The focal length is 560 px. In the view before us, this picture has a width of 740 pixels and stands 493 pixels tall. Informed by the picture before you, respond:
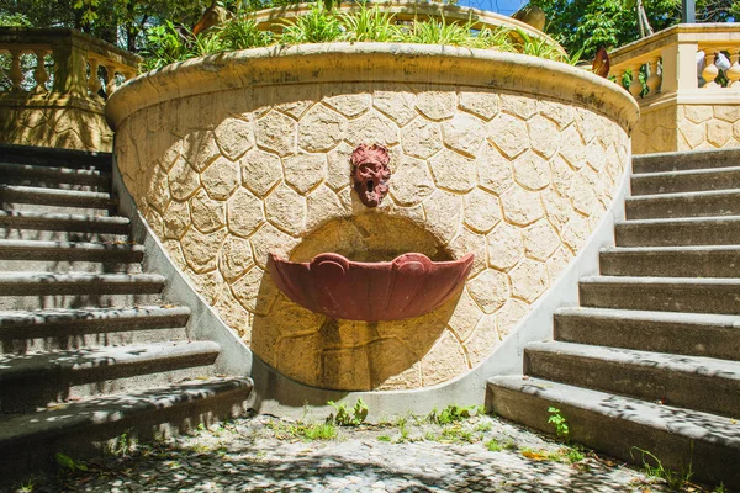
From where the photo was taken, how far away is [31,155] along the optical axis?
4.91 meters

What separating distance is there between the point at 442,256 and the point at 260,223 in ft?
3.74

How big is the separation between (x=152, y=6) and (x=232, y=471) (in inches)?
351

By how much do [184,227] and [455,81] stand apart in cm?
199

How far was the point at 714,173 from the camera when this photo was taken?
13.6 feet

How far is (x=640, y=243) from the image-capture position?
3994 millimetres

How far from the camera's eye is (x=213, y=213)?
3562 mm

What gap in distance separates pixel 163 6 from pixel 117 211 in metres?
6.21

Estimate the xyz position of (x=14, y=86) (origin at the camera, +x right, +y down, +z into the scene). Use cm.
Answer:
(-420, -189, 657)

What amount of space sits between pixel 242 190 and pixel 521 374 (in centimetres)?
211

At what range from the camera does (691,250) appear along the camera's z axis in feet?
11.5

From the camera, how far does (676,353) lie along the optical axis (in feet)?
9.89

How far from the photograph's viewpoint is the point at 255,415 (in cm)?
343

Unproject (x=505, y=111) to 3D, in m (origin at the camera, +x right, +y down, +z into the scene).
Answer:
(0.85, -0.85, 3.51)

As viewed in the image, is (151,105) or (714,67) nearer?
(151,105)

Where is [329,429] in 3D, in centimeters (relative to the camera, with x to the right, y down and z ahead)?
(-23, 104, 316)

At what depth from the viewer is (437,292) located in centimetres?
322

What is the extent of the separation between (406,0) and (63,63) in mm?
4378

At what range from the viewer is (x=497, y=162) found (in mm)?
3492

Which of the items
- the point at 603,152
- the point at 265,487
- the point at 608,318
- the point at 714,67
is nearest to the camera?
the point at 265,487

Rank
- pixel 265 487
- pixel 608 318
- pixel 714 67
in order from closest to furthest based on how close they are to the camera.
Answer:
1. pixel 265 487
2. pixel 608 318
3. pixel 714 67

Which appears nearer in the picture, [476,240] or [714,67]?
[476,240]
